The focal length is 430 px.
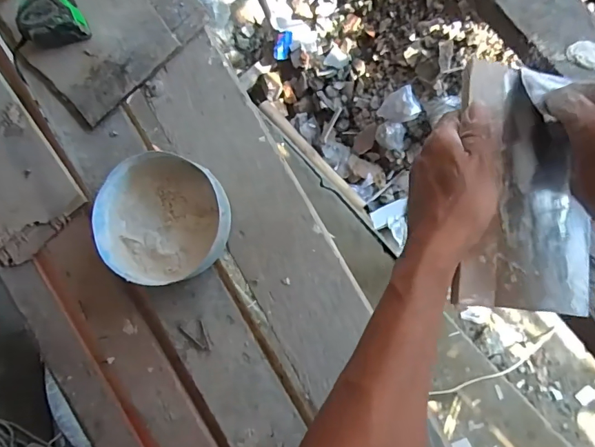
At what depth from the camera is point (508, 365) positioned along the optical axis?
2.384m

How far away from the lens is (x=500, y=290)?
33.5 centimetres

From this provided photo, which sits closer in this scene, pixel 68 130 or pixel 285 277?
pixel 285 277

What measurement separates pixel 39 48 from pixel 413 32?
75.49 inches

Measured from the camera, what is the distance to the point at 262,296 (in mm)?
544

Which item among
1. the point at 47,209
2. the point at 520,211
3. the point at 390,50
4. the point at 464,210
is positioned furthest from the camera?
the point at 390,50

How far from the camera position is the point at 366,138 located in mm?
2403

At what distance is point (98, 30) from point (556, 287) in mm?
628

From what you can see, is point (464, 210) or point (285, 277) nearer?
point (464, 210)

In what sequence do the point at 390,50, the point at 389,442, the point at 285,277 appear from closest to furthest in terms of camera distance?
the point at 389,442 < the point at 285,277 < the point at 390,50

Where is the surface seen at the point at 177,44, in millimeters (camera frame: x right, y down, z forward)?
(-158, -236, 580)

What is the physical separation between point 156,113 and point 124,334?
299 millimetres

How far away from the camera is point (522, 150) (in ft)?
1.158

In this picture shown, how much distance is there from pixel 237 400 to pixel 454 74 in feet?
6.293

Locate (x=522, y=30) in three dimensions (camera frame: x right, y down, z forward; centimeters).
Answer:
(26.4, -22.6, 50.5)

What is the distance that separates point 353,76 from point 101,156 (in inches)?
79.78

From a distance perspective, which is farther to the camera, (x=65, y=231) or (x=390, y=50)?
(x=390, y=50)

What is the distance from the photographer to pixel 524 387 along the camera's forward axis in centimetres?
237.2

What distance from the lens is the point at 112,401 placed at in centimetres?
59.4

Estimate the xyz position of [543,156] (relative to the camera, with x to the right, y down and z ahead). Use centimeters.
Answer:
(20.2, -5.5, 35.2)

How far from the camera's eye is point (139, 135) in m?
0.613

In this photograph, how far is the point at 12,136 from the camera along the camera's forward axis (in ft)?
2.005

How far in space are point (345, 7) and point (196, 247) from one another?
2200mm
